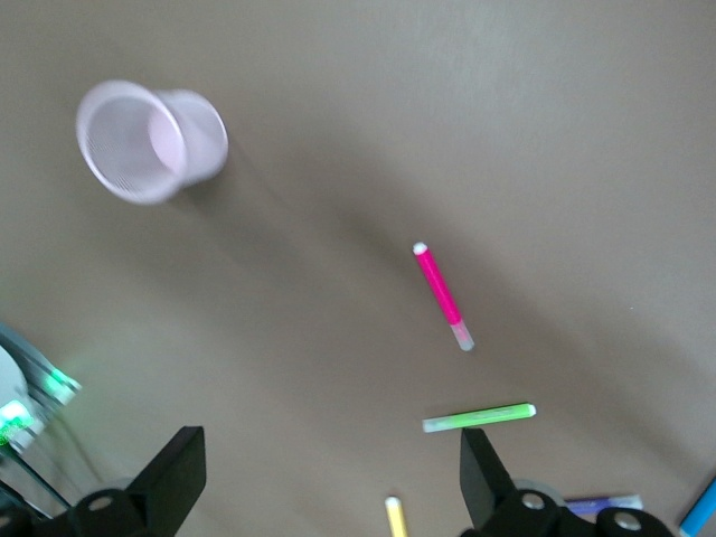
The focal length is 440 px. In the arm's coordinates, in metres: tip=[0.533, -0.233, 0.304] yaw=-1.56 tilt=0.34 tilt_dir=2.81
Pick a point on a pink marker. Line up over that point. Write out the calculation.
Pink marker: at (423, 256)
Where the gripper would land: (384, 216)
Offset right in the picture ~ 0.041 m
Offset up in the picture ~ -0.037 m
Picture right, in the arm's axes = (cos(yaw), sin(yaw)) = (cos(-1.56), sin(-1.56)) = (0.011, -1.000)
Picture up, in the arm's axes = (-sin(yaw), cos(yaw)) = (1.000, 0.011)
Move = offset right * picture right + offset up * picture up = 0.041 * (0.011, -1.000) + (-0.037) * (1.000, 0.011) = (-0.037, -0.041) m
New position = tip + move = (0.533, -0.233) + (-0.037, -0.041) = (0.496, -0.274) m
Length of the move = sqrt((-0.037)**2 + (-0.041)**2) = 0.055 m
Already lined up (within 0.02 m)? 0.055 >= 0.02, so no
